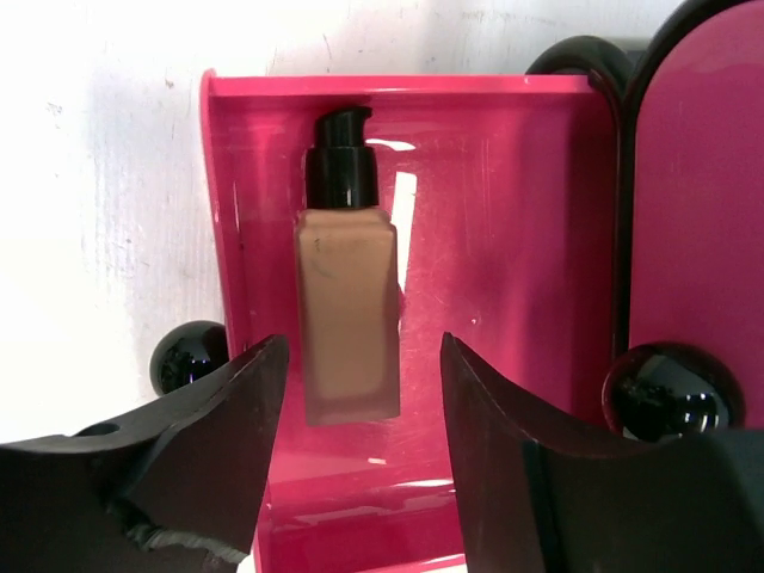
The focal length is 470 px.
Operator: How much farther forward along the tool axis is the pink drawer at pixel (513, 215) than the fingertips? Reply in plain English.
Robot: About 0.056 m, forward only.
Operator: left or right for the round black knob at pixel (185, 356)
Reply in plain English.
Robot: Looks like left.
Operator: Should you shift left or right to be lined up with the pink drawer at pixel (513, 215)? Reply in plain English.
Robot: Right for the pink drawer at pixel (513, 215).
Operator: gap between jaw tips and the tan bottle at pixel (347, 324)? Reply in plain English.
Robot: Estimated at 0.009 m.
Operator: how far away is the round black knob at pixel (185, 356) from the camera in this shot
Reply in plain English.
Robot: 0.142 m, roughly.
